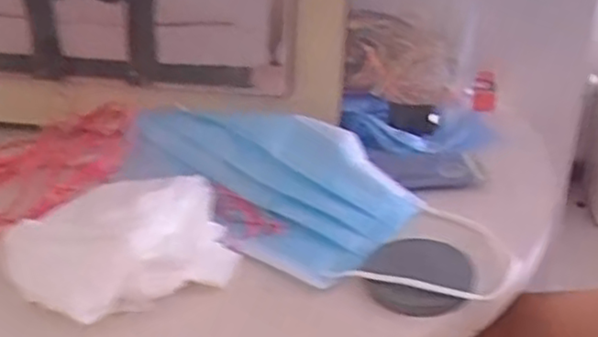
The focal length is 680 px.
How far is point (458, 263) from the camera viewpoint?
29.6cm

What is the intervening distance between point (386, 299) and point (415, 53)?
0.646 ft

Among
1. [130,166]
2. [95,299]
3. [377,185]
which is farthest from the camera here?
[130,166]

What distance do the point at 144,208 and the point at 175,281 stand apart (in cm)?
4.4

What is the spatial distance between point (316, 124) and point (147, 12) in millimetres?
128

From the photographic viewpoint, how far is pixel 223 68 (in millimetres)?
394

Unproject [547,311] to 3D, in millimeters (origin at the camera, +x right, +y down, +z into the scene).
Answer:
(112, 64, 302)

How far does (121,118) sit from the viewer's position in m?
0.42

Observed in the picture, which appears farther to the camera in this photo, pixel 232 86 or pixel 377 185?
pixel 232 86

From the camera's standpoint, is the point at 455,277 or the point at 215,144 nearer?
the point at 455,277

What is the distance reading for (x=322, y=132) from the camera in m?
0.35

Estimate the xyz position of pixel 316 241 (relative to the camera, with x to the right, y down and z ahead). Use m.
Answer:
(0.008, 0.034, 0.318)

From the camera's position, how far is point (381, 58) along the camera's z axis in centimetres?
42.8

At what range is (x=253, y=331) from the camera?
26.9 cm

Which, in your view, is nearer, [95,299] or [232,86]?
[95,299]

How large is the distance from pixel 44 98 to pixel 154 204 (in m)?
0.17

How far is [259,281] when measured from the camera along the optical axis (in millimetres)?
296

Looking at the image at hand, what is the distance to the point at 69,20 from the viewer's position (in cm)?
42.0

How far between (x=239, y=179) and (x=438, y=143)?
120 millimetres

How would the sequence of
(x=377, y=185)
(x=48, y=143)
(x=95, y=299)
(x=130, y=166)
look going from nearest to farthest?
(x=95, y=299) → (x=377, y=185) → (x=130, y=166) → (x=48, y=143)

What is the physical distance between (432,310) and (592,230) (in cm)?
227.9

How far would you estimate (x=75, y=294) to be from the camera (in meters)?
0.27

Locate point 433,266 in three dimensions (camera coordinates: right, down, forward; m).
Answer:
(0.058, 0.042, 0.292)
